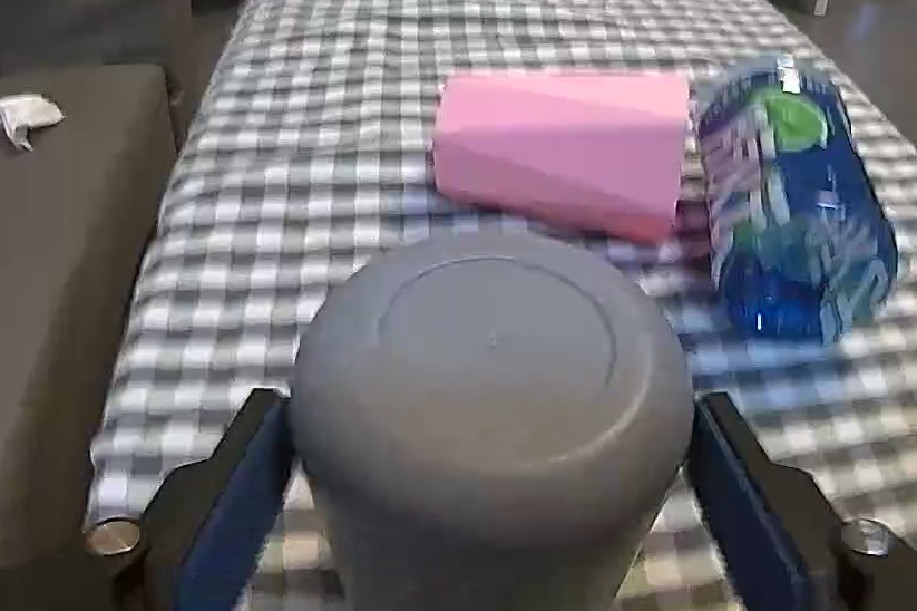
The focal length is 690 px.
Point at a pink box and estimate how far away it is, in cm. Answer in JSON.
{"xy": [559, 153], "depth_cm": 25.0}
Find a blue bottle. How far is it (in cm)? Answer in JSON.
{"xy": [793, 220], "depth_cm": 19.9}
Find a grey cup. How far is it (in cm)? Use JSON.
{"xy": [487, 443], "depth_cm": 9.0}
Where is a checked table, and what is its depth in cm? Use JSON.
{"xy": [905, 465], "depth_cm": 19.3}
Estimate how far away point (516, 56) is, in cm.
39.1
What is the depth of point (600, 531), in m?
0.089
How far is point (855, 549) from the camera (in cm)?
7.0
